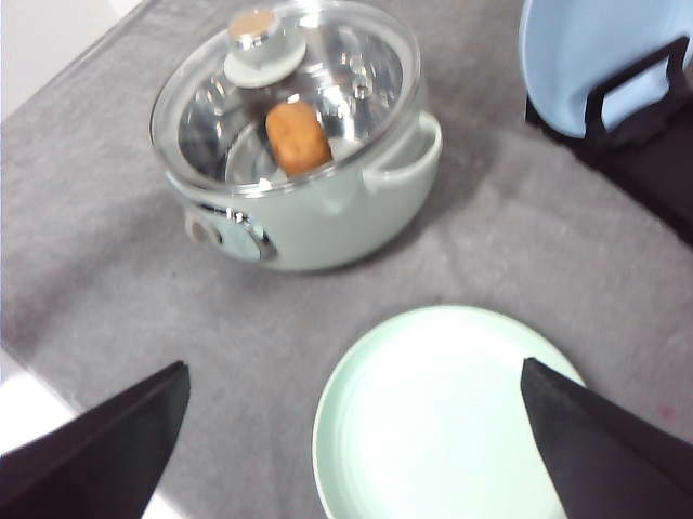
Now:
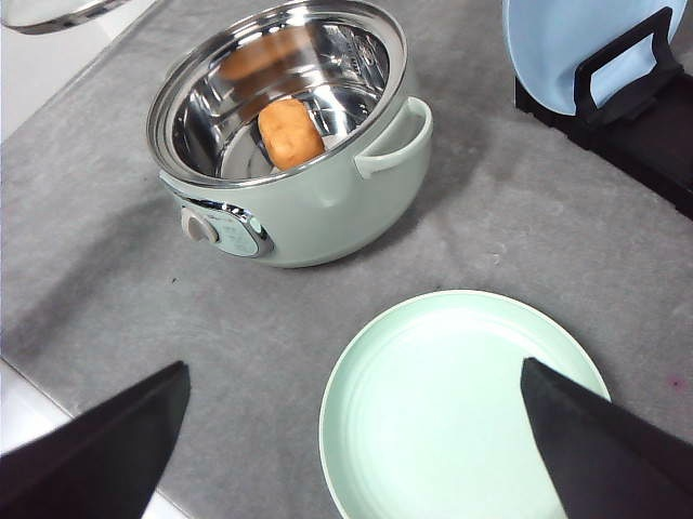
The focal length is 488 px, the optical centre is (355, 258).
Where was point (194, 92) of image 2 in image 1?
[200, 90]
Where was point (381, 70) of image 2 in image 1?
[394, 78]
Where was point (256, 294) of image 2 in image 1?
[255, 295]
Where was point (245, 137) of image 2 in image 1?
[250, 137]
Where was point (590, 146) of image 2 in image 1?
[598, 166]
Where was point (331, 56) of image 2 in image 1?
[343, 57]
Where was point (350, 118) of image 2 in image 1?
[358, 122]
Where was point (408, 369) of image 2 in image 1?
[404, 382]
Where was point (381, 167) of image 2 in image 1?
[389, 186]
